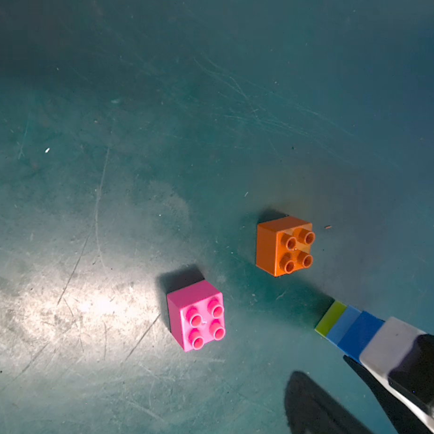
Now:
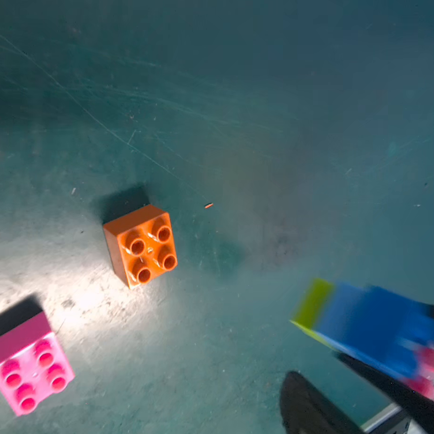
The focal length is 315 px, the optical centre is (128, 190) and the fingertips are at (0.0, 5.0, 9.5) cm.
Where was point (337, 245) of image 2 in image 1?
[412, 287]
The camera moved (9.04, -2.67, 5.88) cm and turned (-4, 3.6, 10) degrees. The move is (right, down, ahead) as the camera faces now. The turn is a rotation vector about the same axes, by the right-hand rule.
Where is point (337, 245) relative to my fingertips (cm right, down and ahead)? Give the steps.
Match in image 1: (412, 287)
Lens distortion: small
With the camera's turn undone = (412, 287) rotated by (4, -3.6, -10) degrees = (384, 214)
Shift in x = 384 - 337 = 47 px
Pixels from centre = 384 - 128 = 256 px
Depth = (focal length * move right - pixels from centre * move ahead) / shift = (315 * 9.04 - 256 * 5.88) / 47 = (2847.6 - 1505.28) / 47 = 1342.32 / 47 = 28.6 cm
Right of the camera ~ 19.0 cm
Down from the camera ~ 4.6 cm
From the fingertips = (right, down, depth) - fingertips = (19.0, 4.6, 28.6) - (0.0, 5.0, 9.5) = (19.0, -0.4, 19.1) cm
Between the fingers? no
